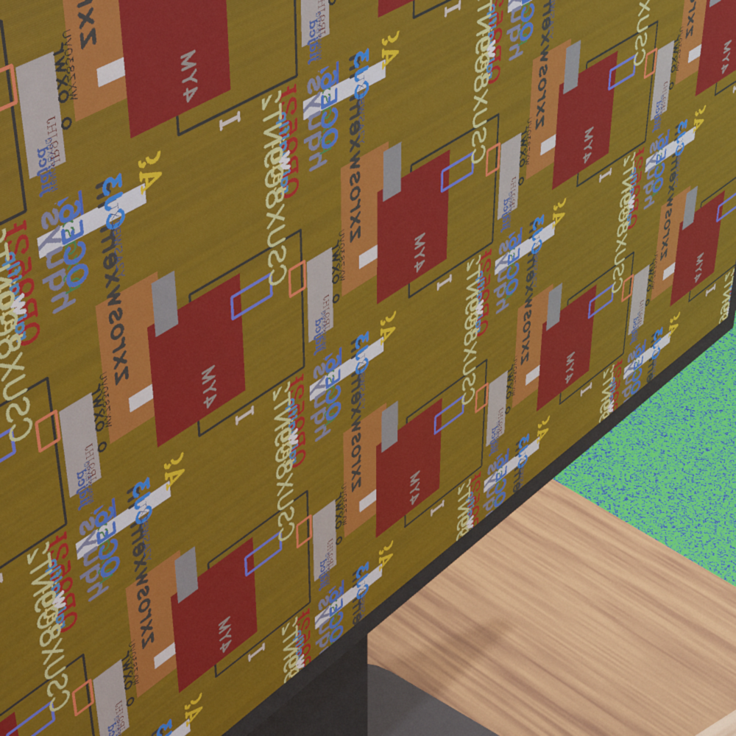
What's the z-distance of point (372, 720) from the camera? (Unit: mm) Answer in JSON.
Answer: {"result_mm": 805}
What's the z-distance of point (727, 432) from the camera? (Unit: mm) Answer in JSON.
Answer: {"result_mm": 2088}
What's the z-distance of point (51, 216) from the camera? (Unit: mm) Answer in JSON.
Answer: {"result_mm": 446}
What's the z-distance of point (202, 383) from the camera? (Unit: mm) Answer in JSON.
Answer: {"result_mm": 523}
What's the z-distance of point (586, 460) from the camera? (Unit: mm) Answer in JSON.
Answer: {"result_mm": 2043}
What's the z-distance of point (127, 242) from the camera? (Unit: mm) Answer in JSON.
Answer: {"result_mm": 473}
